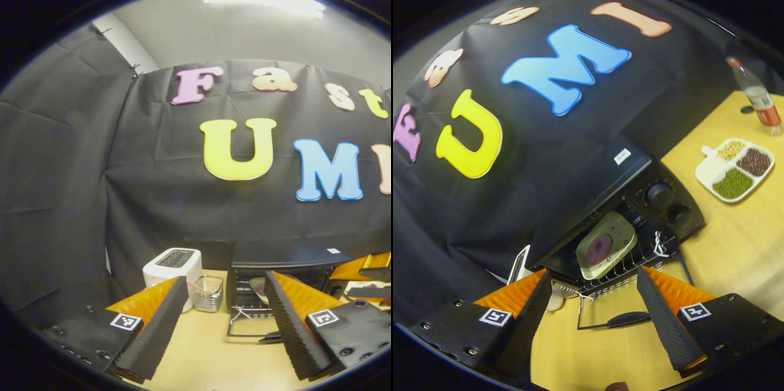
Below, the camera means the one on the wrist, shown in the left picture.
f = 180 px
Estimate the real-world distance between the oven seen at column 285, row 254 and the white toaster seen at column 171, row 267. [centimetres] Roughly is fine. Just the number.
31
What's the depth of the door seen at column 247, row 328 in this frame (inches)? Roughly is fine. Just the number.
12
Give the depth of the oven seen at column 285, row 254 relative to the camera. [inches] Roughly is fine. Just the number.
15
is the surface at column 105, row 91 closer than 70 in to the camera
yes
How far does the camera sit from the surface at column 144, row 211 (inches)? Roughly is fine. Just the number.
30
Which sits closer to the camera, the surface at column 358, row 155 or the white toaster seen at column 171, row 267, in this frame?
white toaster seen at column 171, row 267
